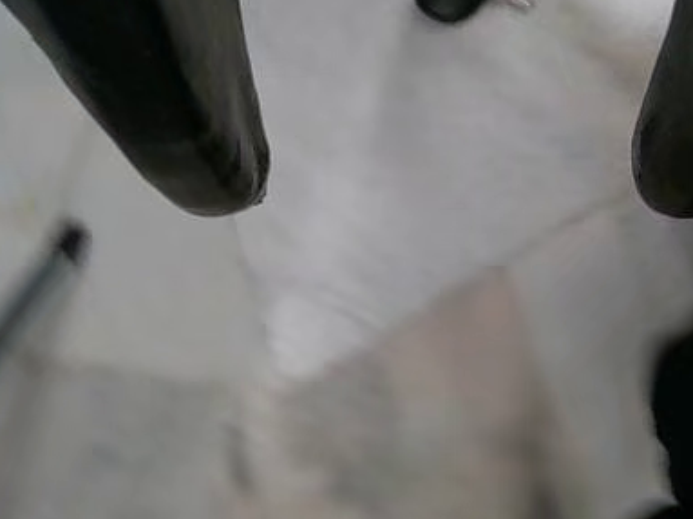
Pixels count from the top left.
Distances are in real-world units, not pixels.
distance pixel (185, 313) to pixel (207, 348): 3.4 cm
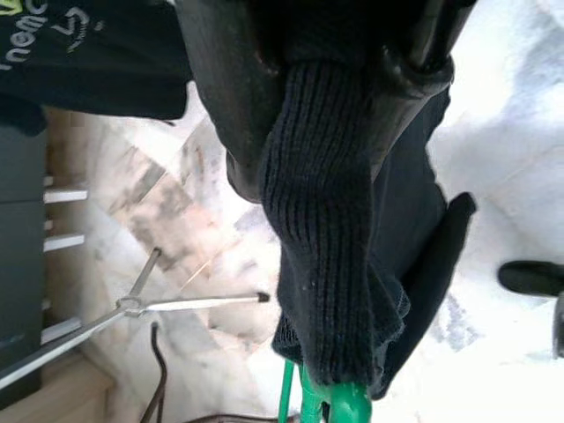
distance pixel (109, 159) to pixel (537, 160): 122.6 cm
